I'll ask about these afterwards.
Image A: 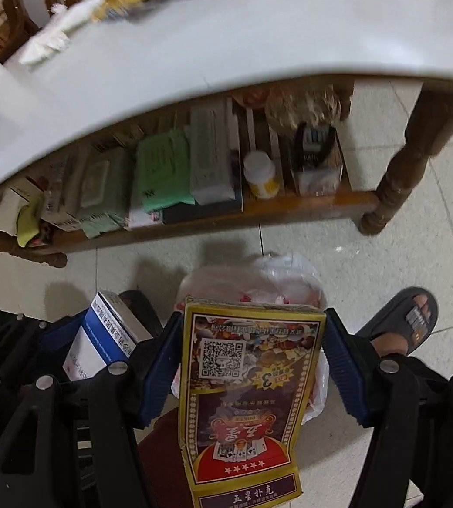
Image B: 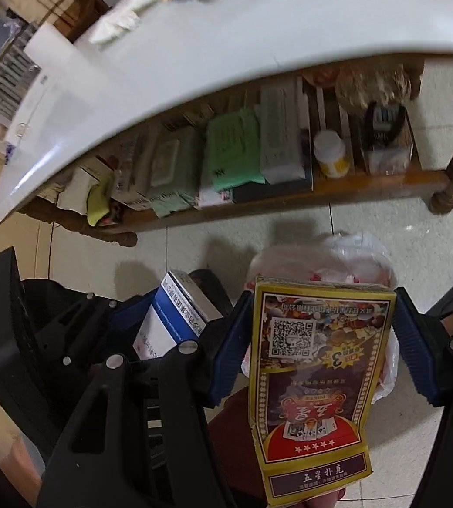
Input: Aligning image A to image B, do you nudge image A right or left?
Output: right
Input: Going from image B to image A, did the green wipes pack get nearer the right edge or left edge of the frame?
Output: left edge
